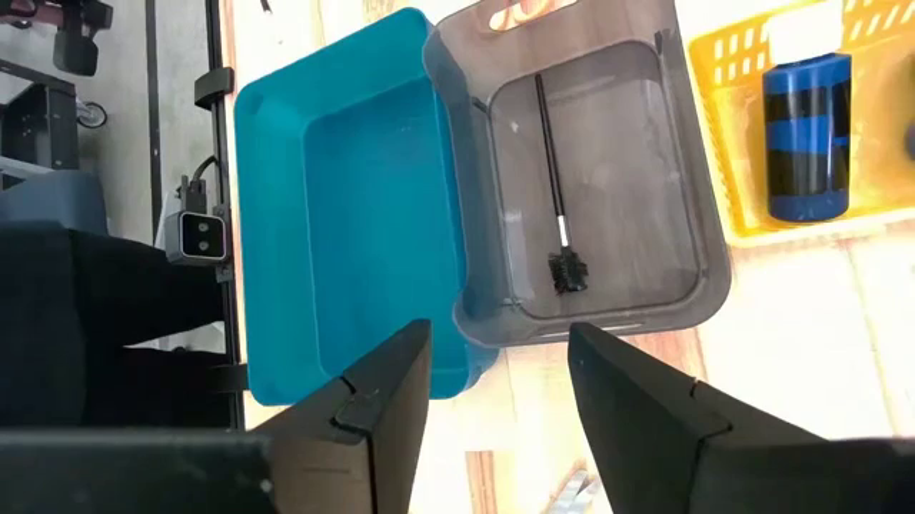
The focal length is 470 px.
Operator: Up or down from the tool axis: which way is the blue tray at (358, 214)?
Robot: down
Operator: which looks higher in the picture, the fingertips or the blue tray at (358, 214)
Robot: the blue tray at (358, 214)
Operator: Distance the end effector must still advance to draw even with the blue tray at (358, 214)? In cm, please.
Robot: 29.2 cm
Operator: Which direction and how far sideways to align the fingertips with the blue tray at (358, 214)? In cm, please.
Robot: left: 9.7 cm
